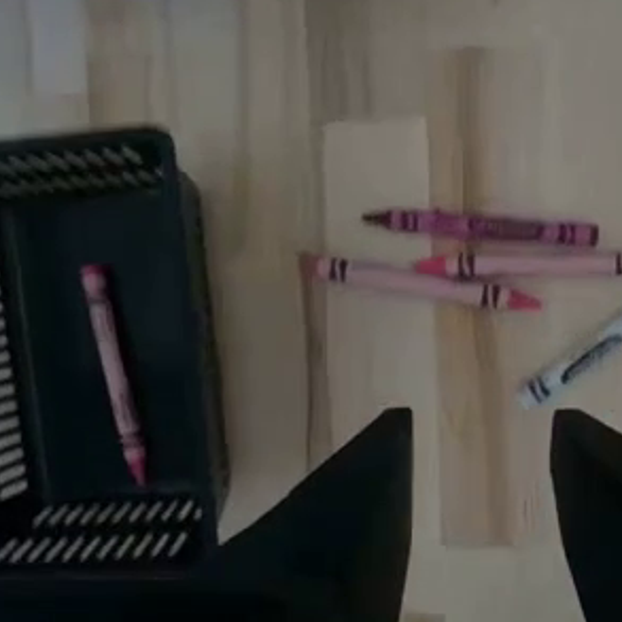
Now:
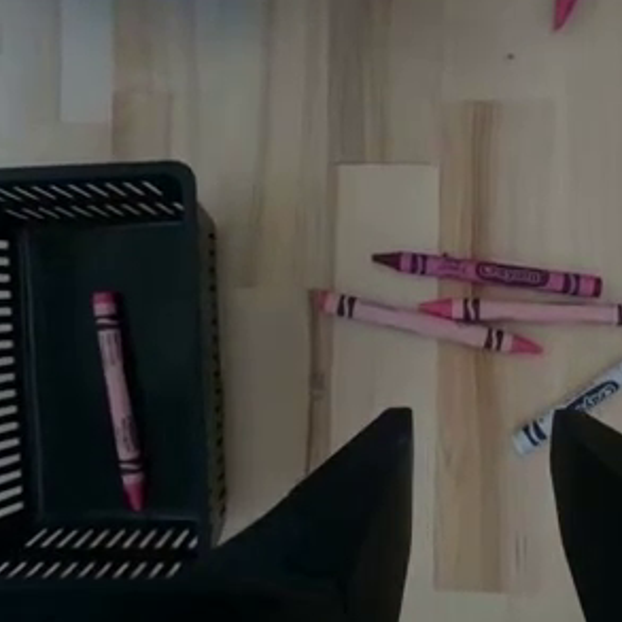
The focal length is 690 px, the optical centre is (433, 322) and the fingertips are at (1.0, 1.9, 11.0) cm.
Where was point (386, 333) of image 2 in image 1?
[381, 295]
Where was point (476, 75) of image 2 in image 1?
[461, 20]
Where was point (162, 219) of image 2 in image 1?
[144, 188]
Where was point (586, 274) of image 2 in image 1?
[582, 223]
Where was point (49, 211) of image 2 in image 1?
[30, 185]
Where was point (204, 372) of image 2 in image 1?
[199, 345]
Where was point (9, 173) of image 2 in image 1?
out of view
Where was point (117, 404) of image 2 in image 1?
[114, 379]
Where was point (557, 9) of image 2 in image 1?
out of view
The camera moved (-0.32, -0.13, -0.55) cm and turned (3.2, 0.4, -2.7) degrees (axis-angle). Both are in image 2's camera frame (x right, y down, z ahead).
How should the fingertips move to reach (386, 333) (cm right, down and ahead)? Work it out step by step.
Match in image 1: (381, 295)
Lens distortion: small
Without the rotation = (381, 295) rotated by (-3.2, -0.4, 2.7) degrees = (377, 331)
Parallax in x = 377 - 386 = -9 px, too small to triangulate
Depth by eye ~ 28.3 cm
Right of the camera = (x - centre x) * depth / focal length = (386 - 433) * 28.3 / 690 = -1.9 cm
Down from the camera = (y - centre y) * depth / focal length = (333 - 322) * 28.3 / 690 = 0.5 cm
From the fingertips = (right, down, depth) - fingertips = (-1.9, 0.5, 28.3) - (1.0, 1.9, 11.0) = (-2.9, -1.4, 17.3) cm
Between the fingers? no
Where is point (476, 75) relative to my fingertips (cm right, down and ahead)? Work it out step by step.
Match in image 1: (461, 20)
Lens distortion: small
Without the rotation = (461, 20) rotated by (-3.2, -0.4, 2.7) degrees = (469, 66)
Parallax in y = 66 - 75 = -9 px, too small to triangulate
Depth by eye ~ 27.5 cm
Right of the camera = (x - centre x) * depth / focal length = (476 - 433) * 27.5 / 690 = 1.7 cm
Down from the camera = (y - centre y) * depth / focal length = (75 - 322) * 27.5 / 690 = -9.8 cm
From the fingertips = (right, down, depth) - fingertips = (1.7, -9.8, 27.5) - (1.0, 1.9, 11.0) = (0.7, -11.7, 16.5) cm
Between the fingers? no
